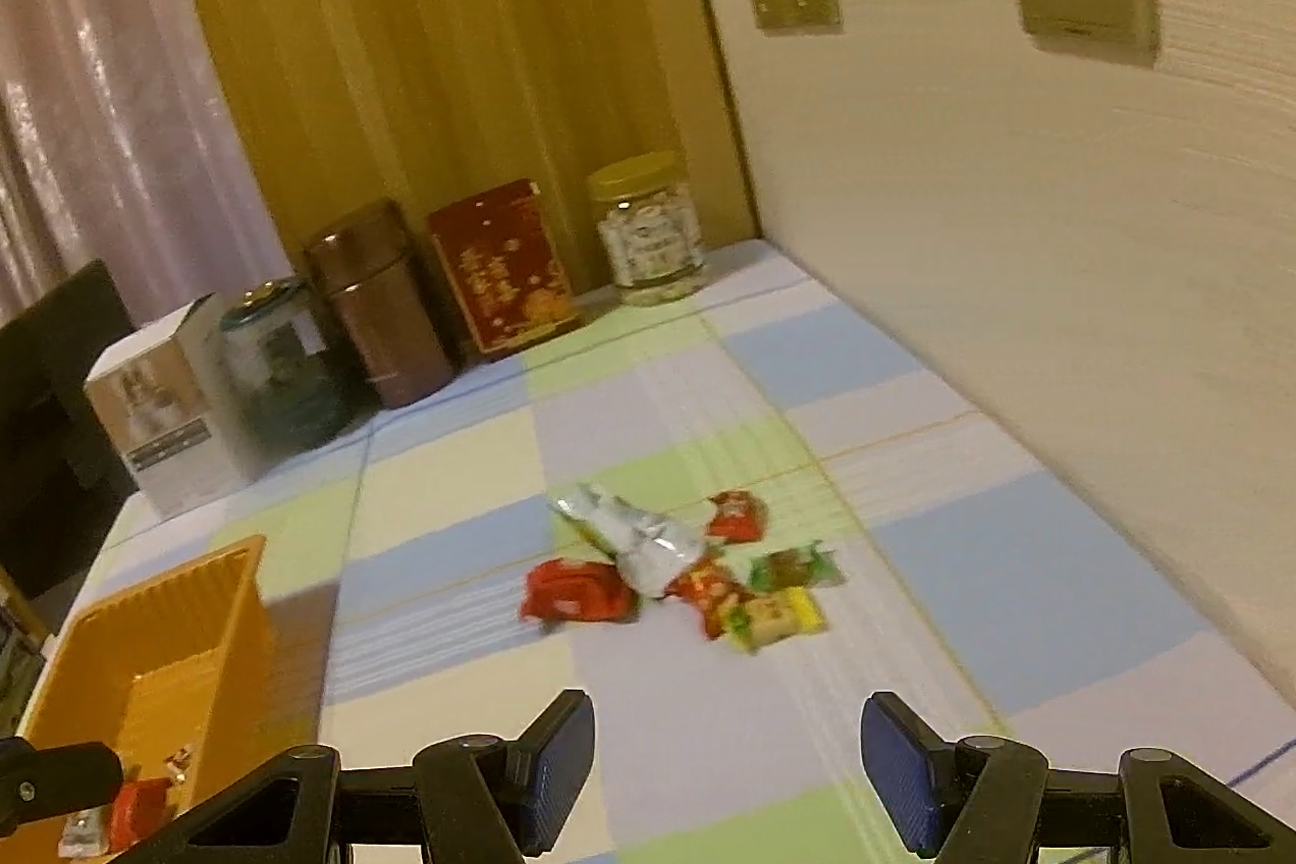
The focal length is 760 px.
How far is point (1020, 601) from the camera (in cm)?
36.1
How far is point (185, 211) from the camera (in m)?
1.248
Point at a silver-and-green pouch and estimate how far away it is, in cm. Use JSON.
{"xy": [639, 539], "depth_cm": 43.6}
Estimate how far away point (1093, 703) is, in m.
0.305
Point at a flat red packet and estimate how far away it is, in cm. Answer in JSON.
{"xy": [573, 595], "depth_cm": 41.8}
